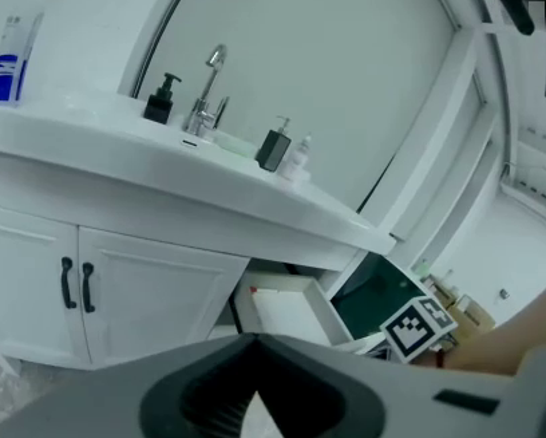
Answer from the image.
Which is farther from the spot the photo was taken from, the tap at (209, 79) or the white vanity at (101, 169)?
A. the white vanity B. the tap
B
